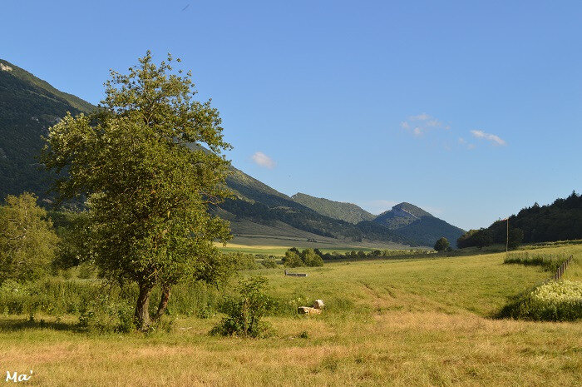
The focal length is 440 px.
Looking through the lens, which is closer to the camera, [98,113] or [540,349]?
[540,349]

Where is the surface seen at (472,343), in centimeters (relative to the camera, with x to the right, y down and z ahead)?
(699, 575, 1709)

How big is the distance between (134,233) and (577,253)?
66312 millimetres

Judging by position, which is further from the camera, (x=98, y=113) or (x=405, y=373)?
(x=98, y=113)

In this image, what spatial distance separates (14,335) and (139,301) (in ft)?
18.8

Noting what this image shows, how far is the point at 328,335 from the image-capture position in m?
23.2

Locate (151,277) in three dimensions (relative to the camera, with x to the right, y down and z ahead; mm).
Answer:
(-7103, 4283, 22672)

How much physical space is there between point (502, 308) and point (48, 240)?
68211 mm

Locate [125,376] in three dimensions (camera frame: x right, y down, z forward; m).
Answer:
(-4.79, 5.28, 12.83)

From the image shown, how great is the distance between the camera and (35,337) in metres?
20.2

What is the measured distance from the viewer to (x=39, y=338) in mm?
20047

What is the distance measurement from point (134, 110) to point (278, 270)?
51.7 m

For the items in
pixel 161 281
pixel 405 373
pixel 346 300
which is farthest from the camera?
pixel 346 300

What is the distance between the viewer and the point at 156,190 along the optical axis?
71.5 ft

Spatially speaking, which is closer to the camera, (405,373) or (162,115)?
(405,373)

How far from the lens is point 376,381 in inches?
478

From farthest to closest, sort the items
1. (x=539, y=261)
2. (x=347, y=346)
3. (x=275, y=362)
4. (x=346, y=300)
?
(x=539, y=261)
(x=346, y=300)
(x=347, y=346)
(x=275, y=362)

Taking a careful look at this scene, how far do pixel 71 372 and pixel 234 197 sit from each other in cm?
1511

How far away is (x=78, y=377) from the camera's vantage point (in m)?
12.6

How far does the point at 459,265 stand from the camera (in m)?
68.8

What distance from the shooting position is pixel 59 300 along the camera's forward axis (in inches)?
1315

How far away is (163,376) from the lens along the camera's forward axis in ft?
41.3

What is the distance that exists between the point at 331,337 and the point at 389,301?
17.8 meters
